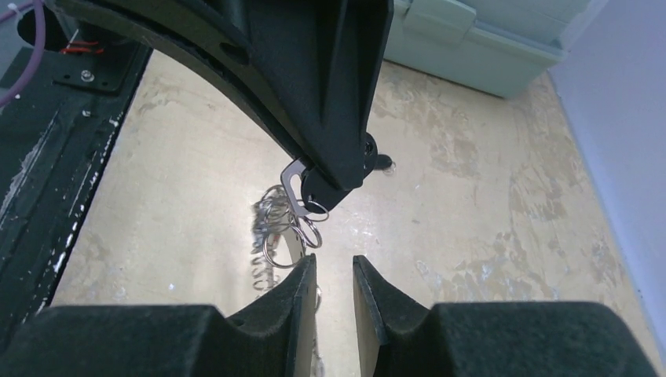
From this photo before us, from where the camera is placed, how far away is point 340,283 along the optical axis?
378mm

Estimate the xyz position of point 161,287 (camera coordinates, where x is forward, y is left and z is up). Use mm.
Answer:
(332, 174, -92)

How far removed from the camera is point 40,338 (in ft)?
0.108

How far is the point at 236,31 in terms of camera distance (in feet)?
0.305

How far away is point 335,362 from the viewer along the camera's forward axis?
0.340 metres

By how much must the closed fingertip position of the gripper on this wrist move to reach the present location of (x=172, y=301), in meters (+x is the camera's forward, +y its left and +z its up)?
(0.180, 0.160, -0.079)

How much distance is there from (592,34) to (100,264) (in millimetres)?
862

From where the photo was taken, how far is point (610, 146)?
0.580m

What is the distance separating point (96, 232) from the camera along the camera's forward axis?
0.340 meters

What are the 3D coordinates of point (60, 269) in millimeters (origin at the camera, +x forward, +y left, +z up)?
(316, 261, -72)

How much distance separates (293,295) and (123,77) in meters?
0.452

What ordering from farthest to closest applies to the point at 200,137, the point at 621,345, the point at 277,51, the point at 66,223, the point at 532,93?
the point at 532,93, the point at 200,137, the point at 66,223, the point at 277,51, the point at 621,345

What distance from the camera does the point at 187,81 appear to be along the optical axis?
0.454m

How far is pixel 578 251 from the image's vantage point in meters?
0.488

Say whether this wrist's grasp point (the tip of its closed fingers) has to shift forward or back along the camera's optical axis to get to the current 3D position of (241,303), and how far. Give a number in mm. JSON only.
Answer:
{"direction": "forward", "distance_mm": 195}

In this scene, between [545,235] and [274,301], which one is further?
[545,235]

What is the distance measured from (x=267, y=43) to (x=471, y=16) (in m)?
0.451

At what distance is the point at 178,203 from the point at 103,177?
8.5cm

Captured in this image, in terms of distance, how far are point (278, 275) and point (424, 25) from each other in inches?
15.63

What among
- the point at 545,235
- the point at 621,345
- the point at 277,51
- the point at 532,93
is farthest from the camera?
the point at 532,93

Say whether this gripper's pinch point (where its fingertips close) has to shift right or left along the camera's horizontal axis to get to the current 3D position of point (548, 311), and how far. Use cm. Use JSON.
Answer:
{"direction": "right", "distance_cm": 2.4}

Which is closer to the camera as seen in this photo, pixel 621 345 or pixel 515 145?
pixel 621 345

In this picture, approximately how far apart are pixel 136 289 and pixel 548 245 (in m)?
0.515

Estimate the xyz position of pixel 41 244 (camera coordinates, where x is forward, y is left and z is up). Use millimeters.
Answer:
(320, 283, -49)

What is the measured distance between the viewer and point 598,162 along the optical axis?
59.0cm

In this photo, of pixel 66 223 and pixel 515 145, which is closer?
pixel 66 223

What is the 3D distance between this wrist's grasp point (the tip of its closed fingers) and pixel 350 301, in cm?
24.2
